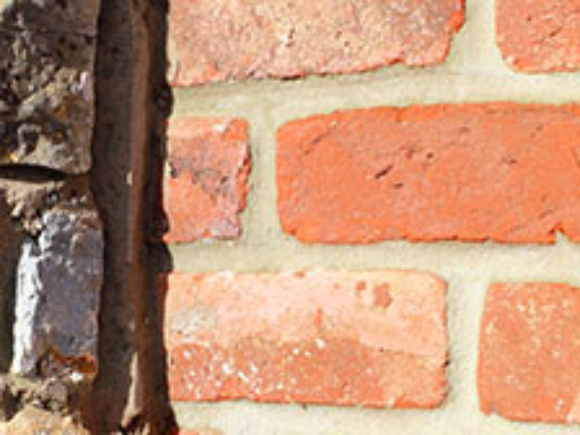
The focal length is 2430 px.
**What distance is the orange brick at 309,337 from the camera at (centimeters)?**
120.6 cm.

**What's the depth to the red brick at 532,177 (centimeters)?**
115.4 cm.

